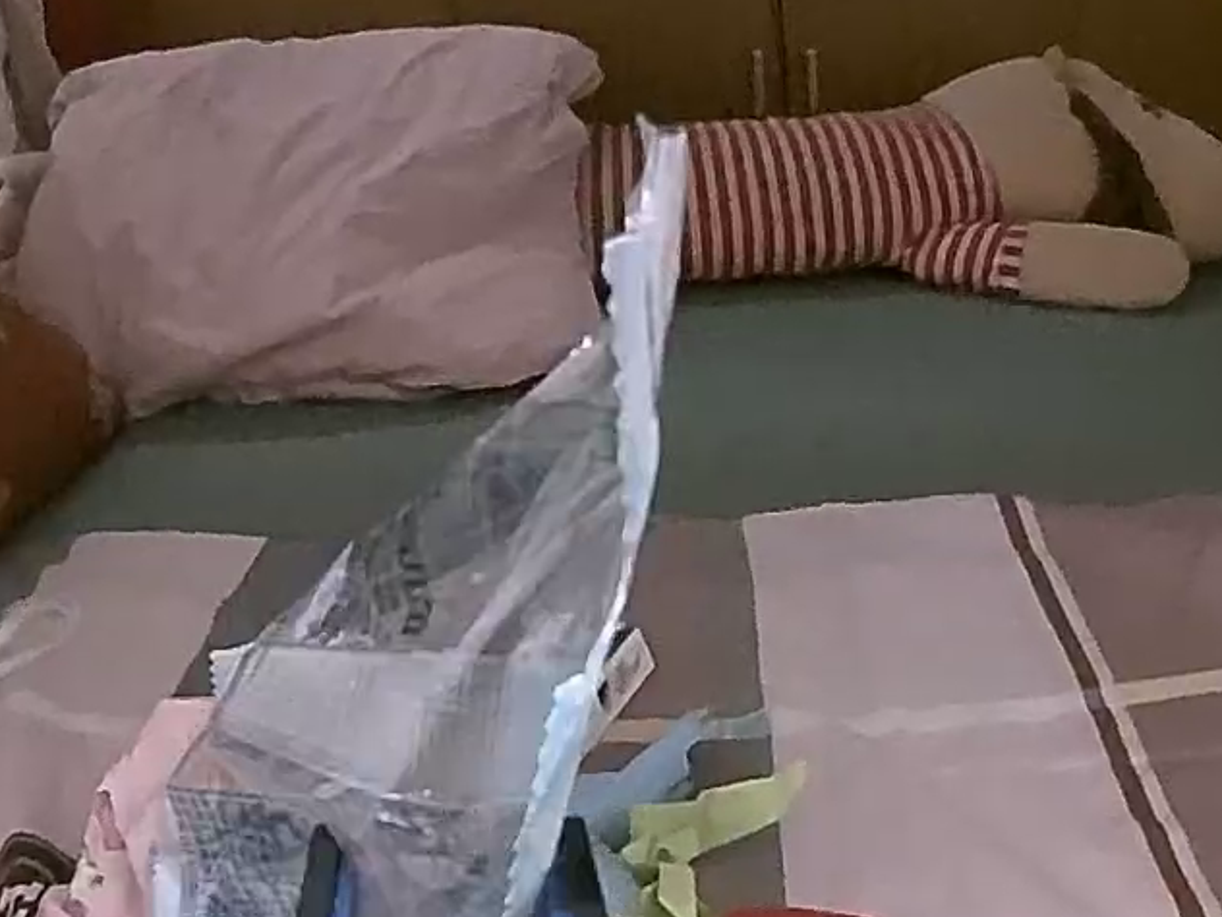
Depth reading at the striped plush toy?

about 37.9 inches

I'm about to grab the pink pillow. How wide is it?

about 18.5 inches

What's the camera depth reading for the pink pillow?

about 36.8 inches

